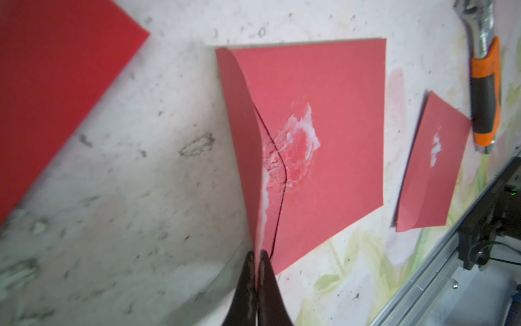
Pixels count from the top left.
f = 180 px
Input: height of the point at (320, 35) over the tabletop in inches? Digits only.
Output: 0.0
